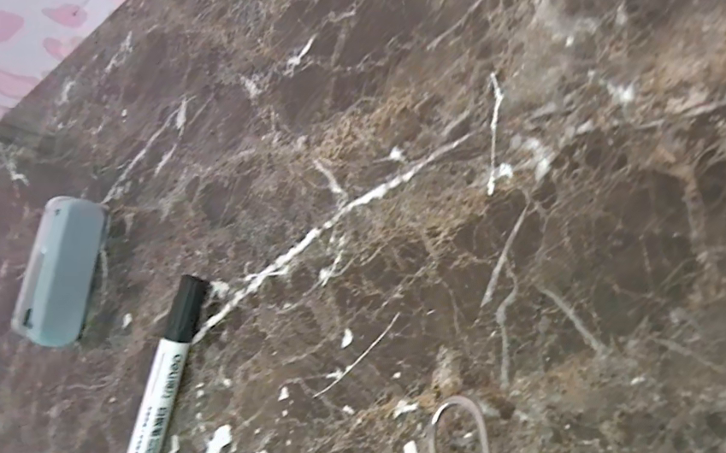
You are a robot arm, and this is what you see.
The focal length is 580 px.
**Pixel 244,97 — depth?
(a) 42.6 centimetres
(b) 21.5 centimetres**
(a)

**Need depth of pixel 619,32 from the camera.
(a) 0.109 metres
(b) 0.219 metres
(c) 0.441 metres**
(b)

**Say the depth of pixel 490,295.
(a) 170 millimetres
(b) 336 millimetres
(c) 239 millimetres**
(c)

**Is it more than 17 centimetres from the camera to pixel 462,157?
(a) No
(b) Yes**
(b)

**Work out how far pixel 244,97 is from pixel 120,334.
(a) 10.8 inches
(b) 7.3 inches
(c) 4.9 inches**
(b)

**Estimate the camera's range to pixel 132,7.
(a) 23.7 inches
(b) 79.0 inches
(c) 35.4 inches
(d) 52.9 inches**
(a)

